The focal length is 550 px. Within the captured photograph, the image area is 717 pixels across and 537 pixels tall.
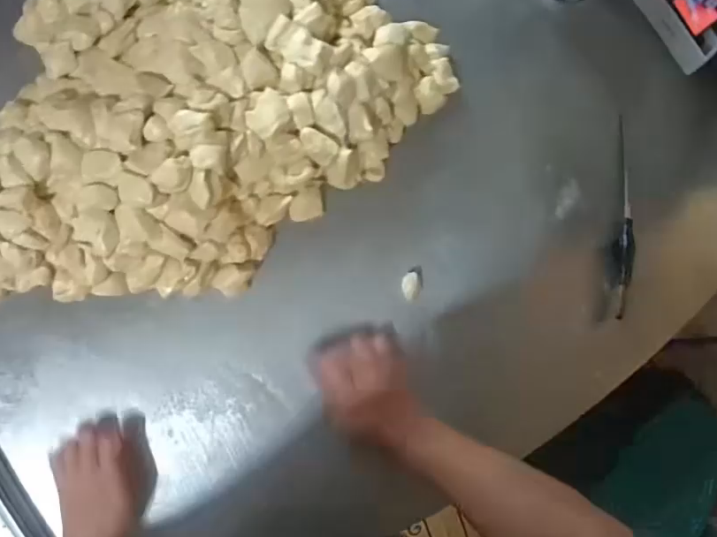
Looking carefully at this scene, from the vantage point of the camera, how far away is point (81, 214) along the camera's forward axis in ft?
1.60

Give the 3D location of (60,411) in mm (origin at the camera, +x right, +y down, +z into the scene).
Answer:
(-314, 165, 515)

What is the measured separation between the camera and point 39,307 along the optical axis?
20.30 inches

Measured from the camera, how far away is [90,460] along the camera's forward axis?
0.47m

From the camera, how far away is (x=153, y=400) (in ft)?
1.77

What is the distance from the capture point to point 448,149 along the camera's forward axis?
2.152 feet

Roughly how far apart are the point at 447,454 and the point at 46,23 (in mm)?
646

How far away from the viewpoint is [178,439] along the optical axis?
54.0 centimetres

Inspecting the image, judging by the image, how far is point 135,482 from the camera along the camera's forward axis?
1.608 ft

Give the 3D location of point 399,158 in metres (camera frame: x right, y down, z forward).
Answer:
(0.051, -0.127, 0.636)

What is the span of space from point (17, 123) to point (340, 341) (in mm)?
424

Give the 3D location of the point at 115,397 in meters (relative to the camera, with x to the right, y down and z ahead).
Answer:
(-0.254, 0.145, 0.533)

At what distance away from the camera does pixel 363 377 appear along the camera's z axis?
21.38 inches

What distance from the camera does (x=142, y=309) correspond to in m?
0.55
